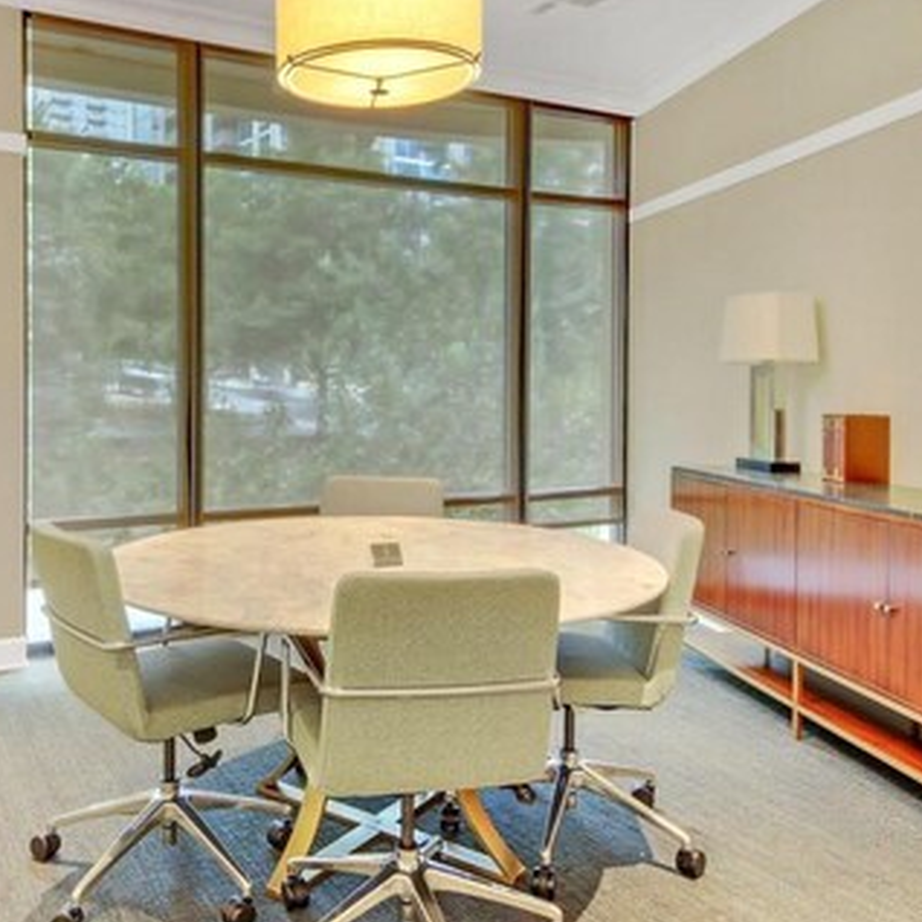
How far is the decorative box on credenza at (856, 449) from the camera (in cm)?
373.4
